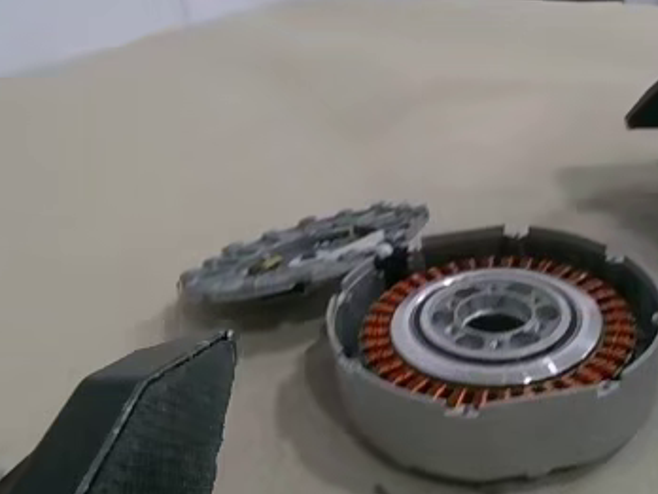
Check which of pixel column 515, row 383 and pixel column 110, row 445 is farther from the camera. pixel column 515, row 383
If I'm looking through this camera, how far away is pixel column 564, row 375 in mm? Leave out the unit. 176
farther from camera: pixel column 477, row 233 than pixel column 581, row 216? no
